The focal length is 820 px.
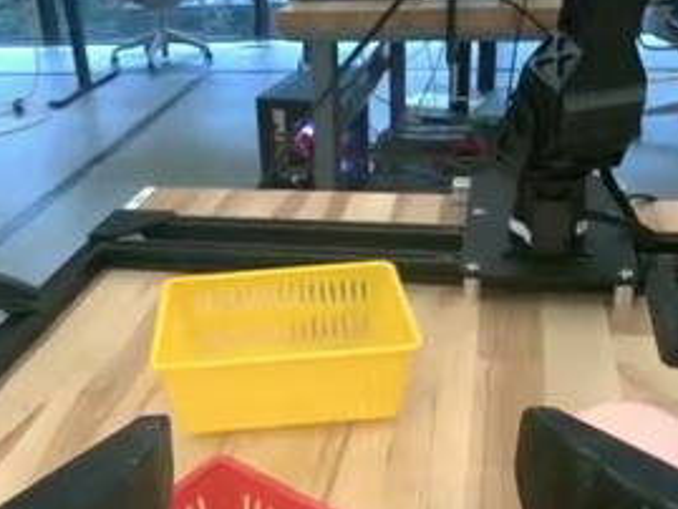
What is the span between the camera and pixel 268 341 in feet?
1.833

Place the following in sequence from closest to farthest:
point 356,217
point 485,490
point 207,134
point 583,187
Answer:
1. point 485,490
2. point 583,187
3. point 356,217
4. point 207,134

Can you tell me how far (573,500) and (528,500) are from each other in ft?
0.045

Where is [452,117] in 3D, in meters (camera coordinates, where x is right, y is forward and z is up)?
(0.394, 2.964, 0.481)

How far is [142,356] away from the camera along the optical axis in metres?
0.559

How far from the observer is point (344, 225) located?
0.724 meters

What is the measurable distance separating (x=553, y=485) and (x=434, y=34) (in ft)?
5.773

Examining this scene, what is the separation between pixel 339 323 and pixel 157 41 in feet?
15.111

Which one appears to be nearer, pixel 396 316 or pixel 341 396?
pixel 341 396

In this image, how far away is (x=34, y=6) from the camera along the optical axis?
4.874 m

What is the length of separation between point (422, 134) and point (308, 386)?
7.921ft

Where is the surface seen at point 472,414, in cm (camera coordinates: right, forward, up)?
(7.9, 48.8, -9.6)

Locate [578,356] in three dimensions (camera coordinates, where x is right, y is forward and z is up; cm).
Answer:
(15.5, 54.2, -6.7)

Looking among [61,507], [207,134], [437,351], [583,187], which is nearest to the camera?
[61,507]

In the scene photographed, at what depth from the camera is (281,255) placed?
2.201 ft

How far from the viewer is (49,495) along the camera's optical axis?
0.076 m

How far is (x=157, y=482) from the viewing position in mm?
91

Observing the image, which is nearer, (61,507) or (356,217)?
(61,507)

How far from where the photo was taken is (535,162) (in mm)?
581

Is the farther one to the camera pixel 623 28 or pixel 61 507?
pixel 623 28

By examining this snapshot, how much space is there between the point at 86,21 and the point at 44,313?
472.0 cm

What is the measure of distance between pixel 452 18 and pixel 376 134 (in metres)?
1.101

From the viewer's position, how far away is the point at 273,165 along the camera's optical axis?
2514 mm
